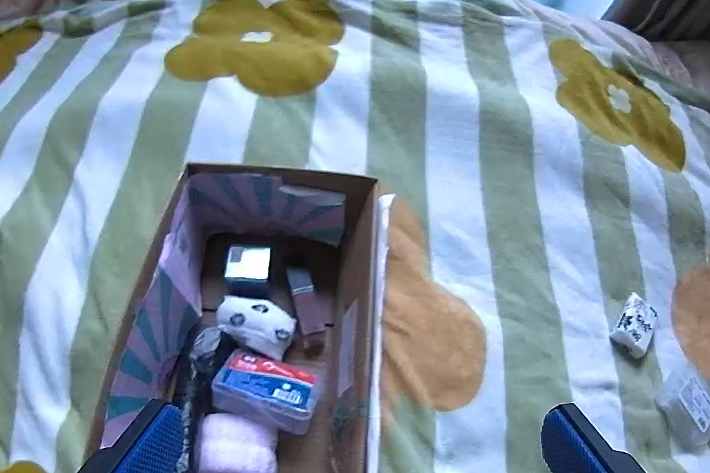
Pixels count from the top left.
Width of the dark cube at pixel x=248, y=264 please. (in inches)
About 1.6 inches.
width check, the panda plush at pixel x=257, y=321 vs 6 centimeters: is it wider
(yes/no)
No.
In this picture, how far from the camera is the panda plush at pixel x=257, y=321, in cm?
About 34.0 centimeters.
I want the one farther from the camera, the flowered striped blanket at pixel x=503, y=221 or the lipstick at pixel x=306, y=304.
The flowered striped blanket.
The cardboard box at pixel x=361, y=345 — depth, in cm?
About 28.0 centimeters.
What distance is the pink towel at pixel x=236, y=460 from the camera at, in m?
About 0.282 meters.
